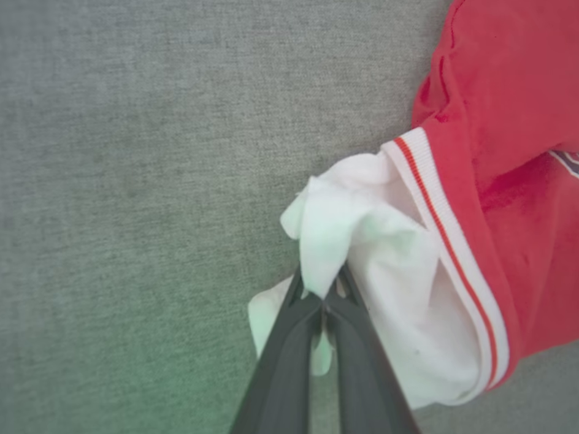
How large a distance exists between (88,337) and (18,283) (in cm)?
3.2

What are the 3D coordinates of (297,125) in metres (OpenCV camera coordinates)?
(0.003, -0.040, 0.131)

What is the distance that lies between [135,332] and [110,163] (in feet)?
0.211

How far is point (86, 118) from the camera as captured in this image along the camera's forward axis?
0.121 meters

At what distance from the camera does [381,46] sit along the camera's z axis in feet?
0.461

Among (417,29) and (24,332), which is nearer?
(24,332)

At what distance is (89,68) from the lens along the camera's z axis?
0.121 m

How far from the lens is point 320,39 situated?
0.137m

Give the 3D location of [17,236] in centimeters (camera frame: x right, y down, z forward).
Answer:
(-9.8, 0.7, 11.7)

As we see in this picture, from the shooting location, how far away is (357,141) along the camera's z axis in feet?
0.433

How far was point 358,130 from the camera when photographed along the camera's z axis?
0.435 ft

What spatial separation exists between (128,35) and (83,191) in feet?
0.210

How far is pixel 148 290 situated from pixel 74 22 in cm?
10.7

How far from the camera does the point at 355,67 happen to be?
0.451 feet

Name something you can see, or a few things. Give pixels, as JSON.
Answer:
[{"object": "white cloth", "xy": [359, 241]}]

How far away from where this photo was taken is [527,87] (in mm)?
124
